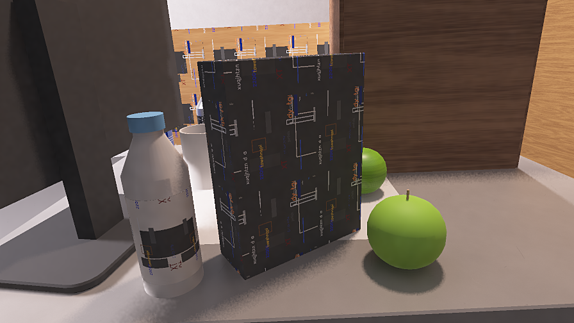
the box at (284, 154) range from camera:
32.7 cm.
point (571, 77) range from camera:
221.8 cm.
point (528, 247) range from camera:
36.9 cm.
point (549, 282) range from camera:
31.3 cm.
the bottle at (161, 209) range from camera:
29.1 cm.
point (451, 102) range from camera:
56.3 cm.
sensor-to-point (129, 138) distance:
51.0 cm.
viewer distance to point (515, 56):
53.9 cm.
